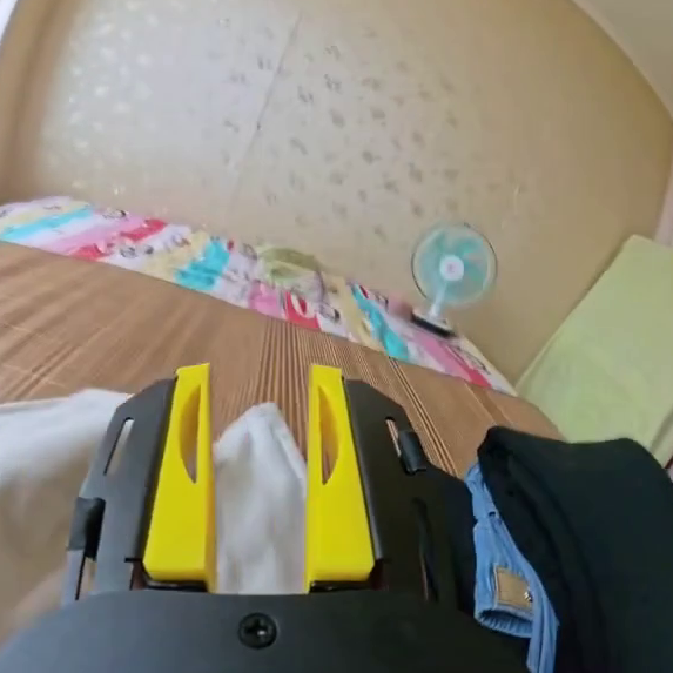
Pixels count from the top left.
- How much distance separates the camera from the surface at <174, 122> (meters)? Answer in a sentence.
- It's roughly 1.5 m from the lens.
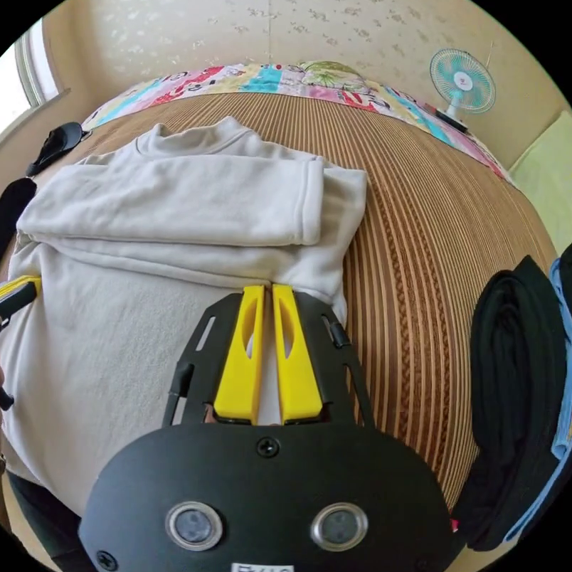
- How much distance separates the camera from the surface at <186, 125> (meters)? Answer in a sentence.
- It's roughly 0.3 m from the lens.
